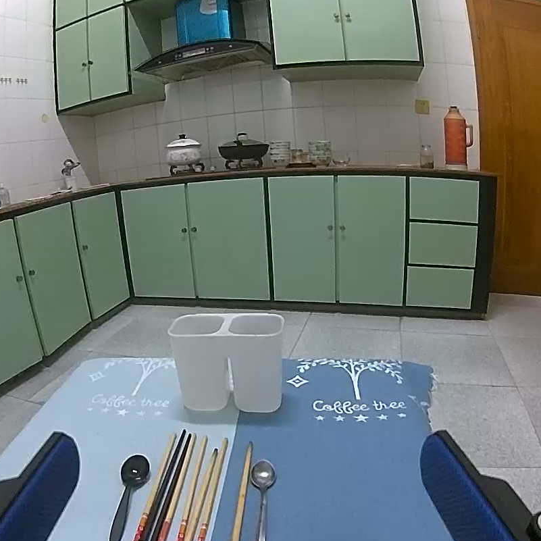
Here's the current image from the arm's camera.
Width-wise, the white two-compartment utensil holder near [206, 341] comes in at 0.144 m.
The estimated depth of the metal spoon near [262, 475] from the camera is 0.449 m.
Seen from the camera, the white two-compartment utensil holder near [206, 341] lies at a depth of 0.536 m.
